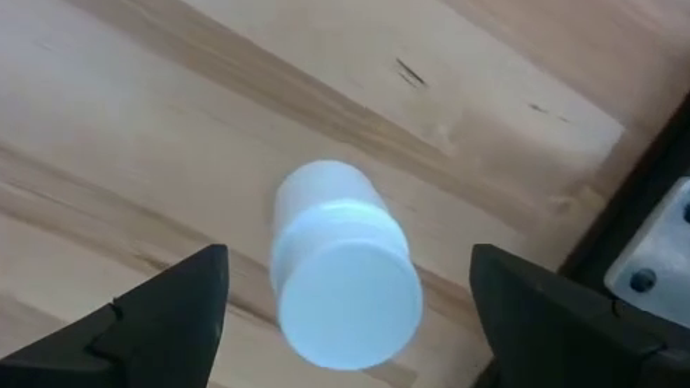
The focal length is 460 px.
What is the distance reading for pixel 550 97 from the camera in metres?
0.168

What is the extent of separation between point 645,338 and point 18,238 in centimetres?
18.9

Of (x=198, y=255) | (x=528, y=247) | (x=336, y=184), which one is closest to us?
(x=198, y=255)

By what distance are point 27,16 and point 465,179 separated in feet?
0.530

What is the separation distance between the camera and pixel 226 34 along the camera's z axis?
150mm

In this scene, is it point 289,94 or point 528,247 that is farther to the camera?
point 528,247

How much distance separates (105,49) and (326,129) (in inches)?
3.13

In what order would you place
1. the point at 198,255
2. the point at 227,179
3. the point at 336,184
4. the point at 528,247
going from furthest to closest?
the point at 528,247
the point at 227,179
the point at 336,184
the point at 198,255

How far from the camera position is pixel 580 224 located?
18.5 cm

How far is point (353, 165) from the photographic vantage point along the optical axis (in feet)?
0.550

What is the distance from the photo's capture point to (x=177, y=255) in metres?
0.170

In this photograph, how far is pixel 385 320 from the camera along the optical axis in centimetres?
10.9

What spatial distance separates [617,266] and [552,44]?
0.083m

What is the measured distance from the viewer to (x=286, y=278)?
105mm

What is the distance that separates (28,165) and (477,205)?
0.544ft

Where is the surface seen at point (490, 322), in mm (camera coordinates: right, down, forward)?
(31, 28, 99)

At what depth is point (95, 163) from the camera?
0.514 ft

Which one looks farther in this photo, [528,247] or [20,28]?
[528,247]

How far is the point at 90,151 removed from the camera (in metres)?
0.156

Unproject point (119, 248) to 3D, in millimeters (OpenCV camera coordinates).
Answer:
(-85, 21, 166)

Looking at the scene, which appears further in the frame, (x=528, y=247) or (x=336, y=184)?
(x=528, y=247)

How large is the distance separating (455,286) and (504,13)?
10.4cm

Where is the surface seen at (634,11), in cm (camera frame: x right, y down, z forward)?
(10.1, -6.3, 16.3)
